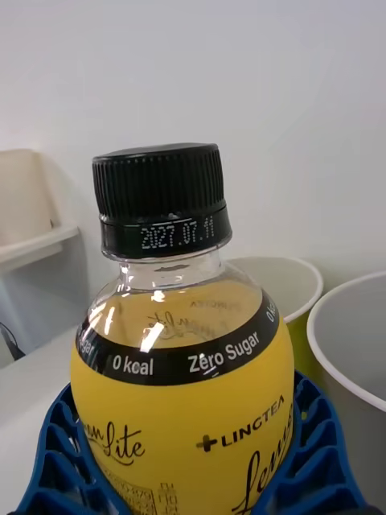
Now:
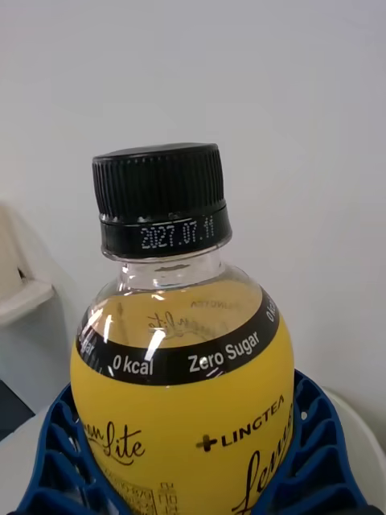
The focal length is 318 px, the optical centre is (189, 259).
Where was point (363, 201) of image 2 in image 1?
[306, 87]
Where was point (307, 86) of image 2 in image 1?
[267, 7]
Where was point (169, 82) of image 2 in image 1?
[175, 21]
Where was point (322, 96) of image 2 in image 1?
[277, 13]
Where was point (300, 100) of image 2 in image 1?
[263, 19]
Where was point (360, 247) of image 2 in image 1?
[306, 124]
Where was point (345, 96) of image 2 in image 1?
[291, 9]
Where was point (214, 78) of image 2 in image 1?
[206, 12]
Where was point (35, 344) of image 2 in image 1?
[58, 292]
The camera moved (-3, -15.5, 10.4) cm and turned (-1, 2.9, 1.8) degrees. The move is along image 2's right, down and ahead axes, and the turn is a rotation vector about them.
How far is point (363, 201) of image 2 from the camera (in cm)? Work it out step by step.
In image 1: (306, 87)
Lens distortion: small
Without the rotation = (306, 87) rotated by (1, -2.9, -1.8) degrees = (284, 79)
Shift in y = 79 - 201 = -122 px
Pixels from centre = 79 - 259 = -180 px
Depth = (focal length * move down - pixels from centre * move ahead) / shift = (318 * (-15.5) - (-180) * 10.4) / (-122) = (-4929 - (-1872)) / (-122) = -3057 / (-122) = 25.1 cm
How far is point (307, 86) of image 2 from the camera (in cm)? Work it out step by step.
In image 1: (267, 7)
Lens distortion: too large to triangulate
Depth: about 24.0 cm
